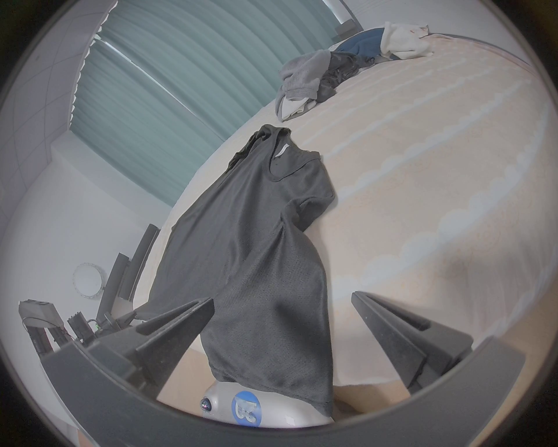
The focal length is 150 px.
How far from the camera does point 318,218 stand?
0.138 metres

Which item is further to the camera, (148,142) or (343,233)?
(148,142)

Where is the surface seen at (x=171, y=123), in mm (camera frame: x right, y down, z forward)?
(-1230, -1143, 1299)

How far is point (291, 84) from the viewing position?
283mm

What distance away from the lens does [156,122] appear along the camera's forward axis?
1.243 m

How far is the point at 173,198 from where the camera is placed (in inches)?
87.89

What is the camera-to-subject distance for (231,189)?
0.324m

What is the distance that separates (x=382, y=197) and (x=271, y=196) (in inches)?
5.61

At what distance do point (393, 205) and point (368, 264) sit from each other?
4.9cm

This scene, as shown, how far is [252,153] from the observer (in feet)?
1.163

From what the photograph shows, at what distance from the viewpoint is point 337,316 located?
0.282 ft

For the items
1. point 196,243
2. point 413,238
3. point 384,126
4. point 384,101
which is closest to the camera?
point 413,238

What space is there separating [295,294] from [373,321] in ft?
0.188

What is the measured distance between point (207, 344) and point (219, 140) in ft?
6.116

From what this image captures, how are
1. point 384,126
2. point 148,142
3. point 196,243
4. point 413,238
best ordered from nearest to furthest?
1. point 413,238
2. point 384,126
3. point 196,243
4. point 148,142

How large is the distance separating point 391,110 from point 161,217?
2.908m

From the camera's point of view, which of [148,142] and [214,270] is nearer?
[214,270]

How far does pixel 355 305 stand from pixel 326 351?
0.036 metres

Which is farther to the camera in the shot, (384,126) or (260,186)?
(260,186)

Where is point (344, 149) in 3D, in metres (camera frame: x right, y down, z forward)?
(0.081, -0.091, 0.165)

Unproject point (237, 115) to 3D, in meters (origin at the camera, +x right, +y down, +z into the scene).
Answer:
(-0.425, -1.111, 1.316)

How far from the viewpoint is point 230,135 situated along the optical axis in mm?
1481

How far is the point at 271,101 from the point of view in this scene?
121.4 cm
